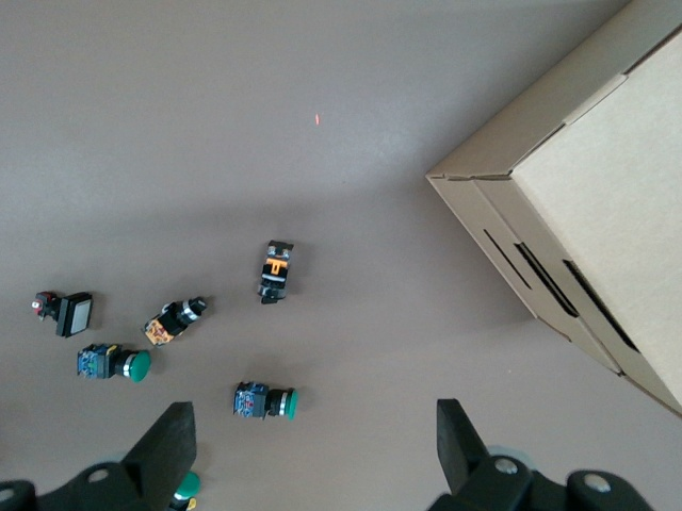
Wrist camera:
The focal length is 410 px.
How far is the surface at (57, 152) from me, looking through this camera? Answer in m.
0.486 metres
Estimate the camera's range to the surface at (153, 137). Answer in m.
0.485 metres
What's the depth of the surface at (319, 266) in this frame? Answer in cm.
52.1 centimetres
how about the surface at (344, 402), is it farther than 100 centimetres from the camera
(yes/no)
no
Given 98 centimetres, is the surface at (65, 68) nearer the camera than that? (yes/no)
yes
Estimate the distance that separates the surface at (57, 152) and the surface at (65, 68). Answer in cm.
9.6 centimetres
